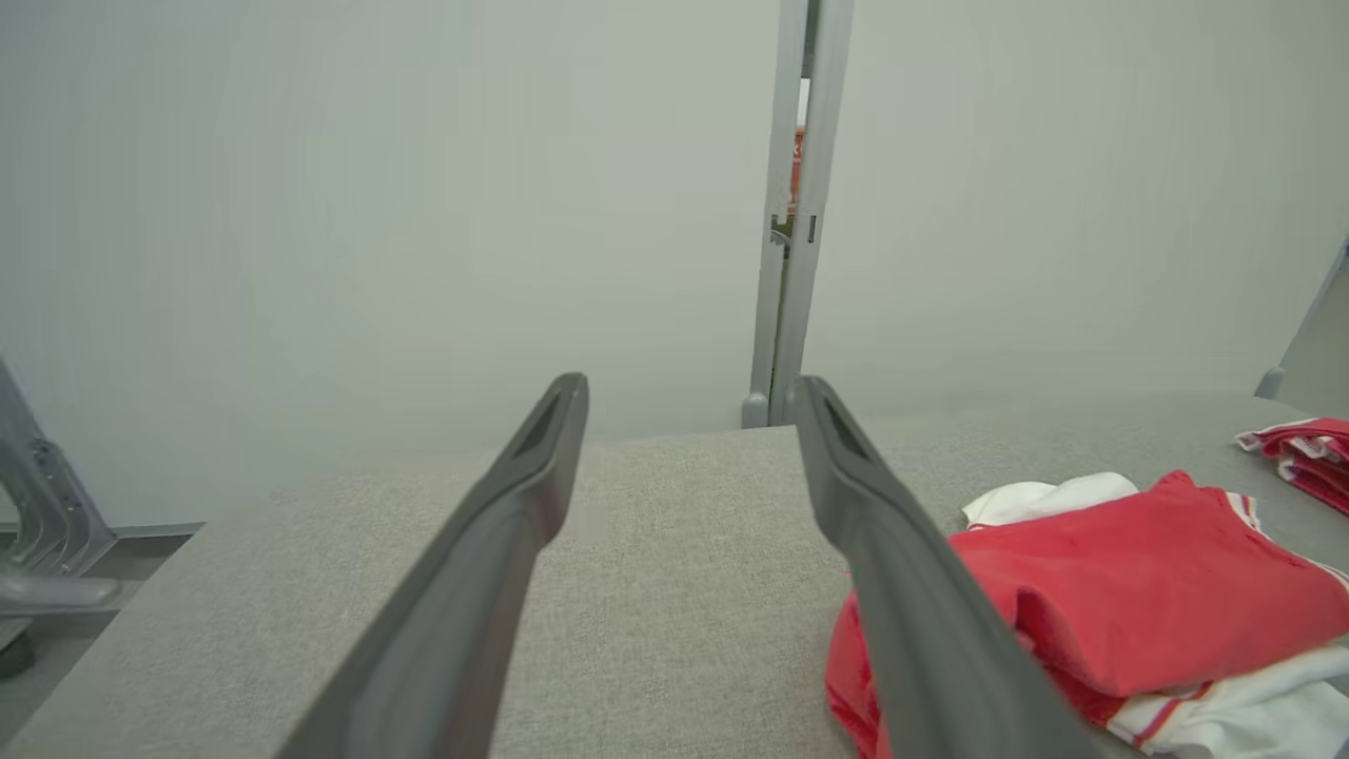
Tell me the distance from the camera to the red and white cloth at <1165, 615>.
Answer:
About 9.4 inches.
